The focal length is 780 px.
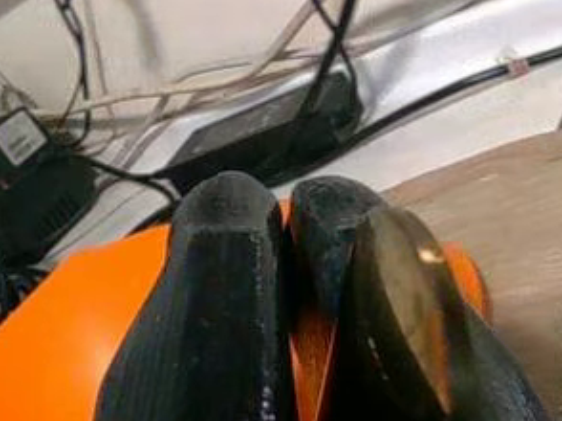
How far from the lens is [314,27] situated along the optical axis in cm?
46.1

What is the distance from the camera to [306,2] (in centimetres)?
43.6

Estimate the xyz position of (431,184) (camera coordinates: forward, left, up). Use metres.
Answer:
(0.344, -0.065, 0.012)

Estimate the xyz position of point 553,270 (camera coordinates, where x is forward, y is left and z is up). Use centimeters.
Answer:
(25.8, -8.8, -1.9)

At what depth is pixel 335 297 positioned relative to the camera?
7.5 cm

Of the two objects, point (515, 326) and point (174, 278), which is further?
point (515, 326)

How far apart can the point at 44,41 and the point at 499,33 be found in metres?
0.368

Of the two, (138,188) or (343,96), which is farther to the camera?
(138,188)

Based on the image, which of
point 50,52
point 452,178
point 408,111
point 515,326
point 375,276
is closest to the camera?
point 375,276

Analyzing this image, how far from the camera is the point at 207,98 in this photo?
546mm

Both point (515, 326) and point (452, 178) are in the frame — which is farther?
point (452, 178)

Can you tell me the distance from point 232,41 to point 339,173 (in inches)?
5.38

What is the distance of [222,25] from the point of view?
509 mm

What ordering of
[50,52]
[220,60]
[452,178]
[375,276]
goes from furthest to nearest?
1. [50,52]
2. [220,60]
3. [452,178]
4. [375,276]

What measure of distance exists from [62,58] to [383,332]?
592mm

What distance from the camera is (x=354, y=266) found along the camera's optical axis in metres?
0.073

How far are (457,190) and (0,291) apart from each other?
0.328 metres

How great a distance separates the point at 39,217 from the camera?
2.004 ft

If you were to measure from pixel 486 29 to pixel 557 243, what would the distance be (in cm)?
19.4

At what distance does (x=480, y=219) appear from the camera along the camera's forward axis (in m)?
0.301

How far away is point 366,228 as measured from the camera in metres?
0.075

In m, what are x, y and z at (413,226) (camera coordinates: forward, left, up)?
(0.073, -0.012, -0.001)

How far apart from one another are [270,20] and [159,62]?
0.374 ft
